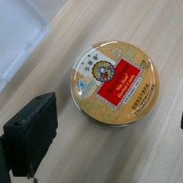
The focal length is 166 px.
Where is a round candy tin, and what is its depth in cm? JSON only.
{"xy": [114, 82], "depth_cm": 12.9}
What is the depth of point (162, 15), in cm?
18.3
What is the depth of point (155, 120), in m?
0.148
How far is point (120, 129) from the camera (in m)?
0.143
